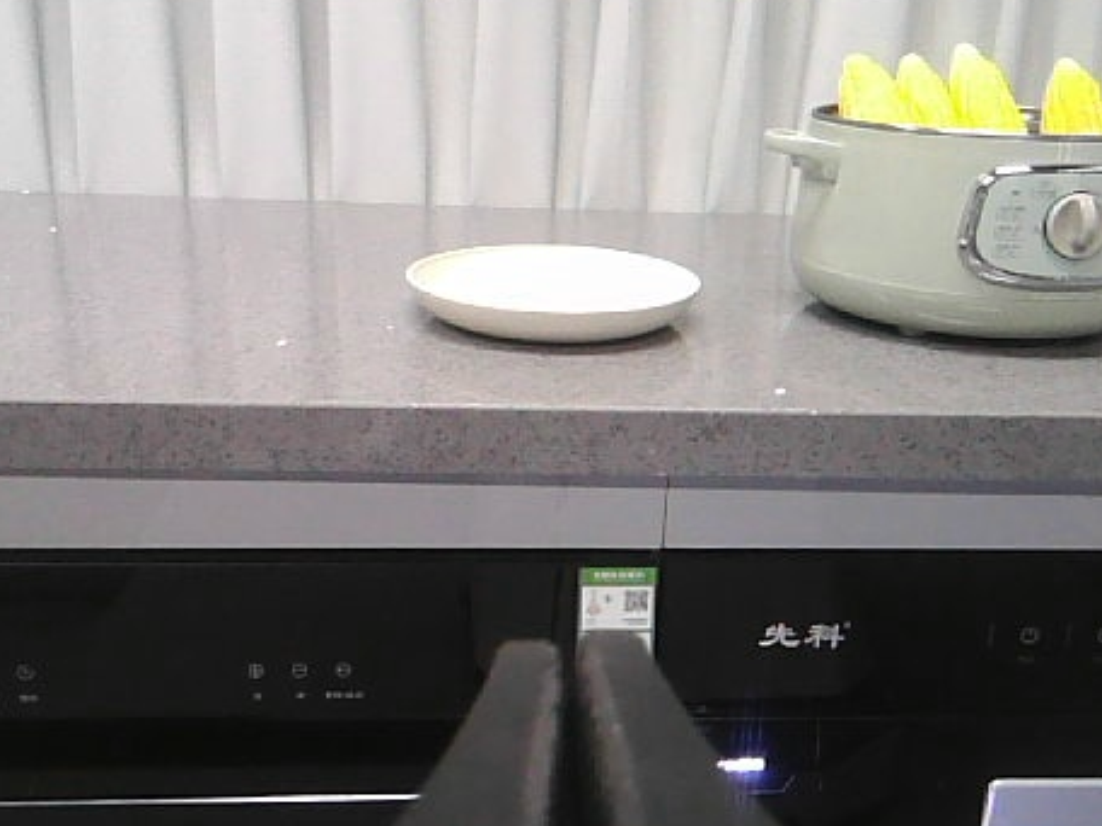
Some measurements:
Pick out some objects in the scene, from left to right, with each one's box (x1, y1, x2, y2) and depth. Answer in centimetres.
white plate: [406, 244, 701, 343]; 83.9 cm
yellow corn cob: [839, 53, 909, 123]; 83.6 cm
yellow corn cob: [894, 53, 957, 128]; 86.4 cm
yellow corn cob: [950, 43, 1027, 133]; 86.8 cm

